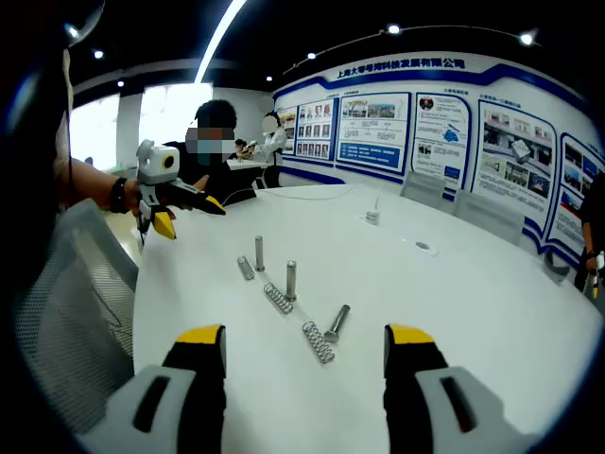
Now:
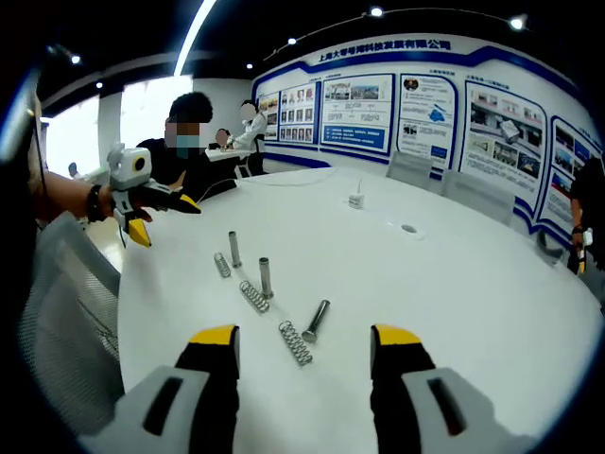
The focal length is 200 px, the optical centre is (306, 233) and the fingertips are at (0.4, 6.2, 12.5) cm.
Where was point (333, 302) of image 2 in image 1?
[352, 307]
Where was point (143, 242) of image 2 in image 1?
[168, 235]
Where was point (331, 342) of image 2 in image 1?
[350, 344]
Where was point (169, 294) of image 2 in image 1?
[189, 292]
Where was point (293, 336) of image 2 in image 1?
[316, 335]
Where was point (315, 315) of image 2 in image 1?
[336, 318]
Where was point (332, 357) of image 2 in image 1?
[351, 357]
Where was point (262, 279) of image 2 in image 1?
[287, 283]
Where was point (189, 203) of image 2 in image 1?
[215, 205]
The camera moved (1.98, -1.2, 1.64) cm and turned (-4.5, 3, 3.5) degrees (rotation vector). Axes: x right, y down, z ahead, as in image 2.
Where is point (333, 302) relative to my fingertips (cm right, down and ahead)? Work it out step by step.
Same point in image 1: (352, 307)
Lens distortion: too large to triangulate
Estimated depth: about 24.3 cm
Right of the camera: about 3.5 cm
Down from the camera: about 8.9 cm
From the fingertips = (right, down, depth) - fingertips = (3.5, 8.9, 24.3) - (0.4, 6.2, 12.5) = (3.1, 2.7, 11.8) cm
Between the fingers? no
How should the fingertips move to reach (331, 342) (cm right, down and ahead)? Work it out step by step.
Same point in image 1: (350, 344)
Lens distortion: noticeable, but triangulation still works here
With the camera's turn undone = (350, 344) rotated by (4.5, -3, -3.5) degrees = (344, 321)
Disparity in y = 321 - 342 = -21 px
Pixels from centre = 321 - 233 = 88 px
Depth = (focal length * move down - pixels from centre * move ahead) / disparity = (200 * (-1.2) - 88 * 1.64) / (-21) = (-240 - 144.32) / (-21) = -384.32 / (-21) = 18.3 cm
Right of the camera: about 2.6 cm
Down from the camera: about 11.3 cm
From the fingertips = (right, down, depth) - fingertips = (2.6, 11.3, 18.3) - (0.4, 6.2, 12.5) = (2.2, 5.1, 5.8) cm
Between the fingers? no
